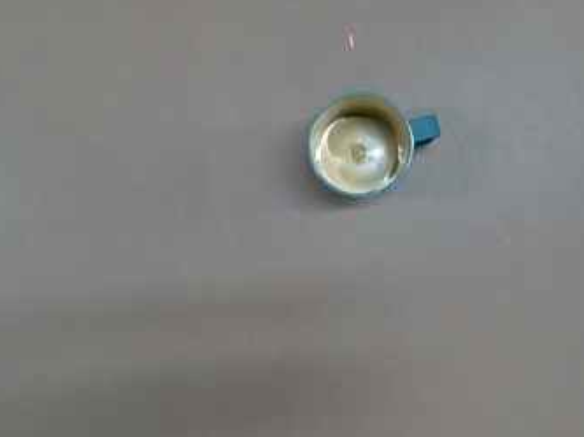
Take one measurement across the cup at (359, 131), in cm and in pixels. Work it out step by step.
Physical span ≈ 9.1 cm
Edges: (325, 102), (404, 171)
Apparent span = √((404 - 325)² + (171 - 102)²) = 105 px
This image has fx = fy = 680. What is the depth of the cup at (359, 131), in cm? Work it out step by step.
Distance from the camera = focal length × physical span / apparent span = 680 × 9.1 / 105 = 58.9 cm
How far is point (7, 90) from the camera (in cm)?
62.2
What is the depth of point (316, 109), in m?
0.62
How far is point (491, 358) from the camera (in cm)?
62.2
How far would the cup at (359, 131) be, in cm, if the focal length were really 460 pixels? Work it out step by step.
Distance from the camera = focal length × physical span / apparent span = 460 × 9.1 / 105 = 39.9 cm
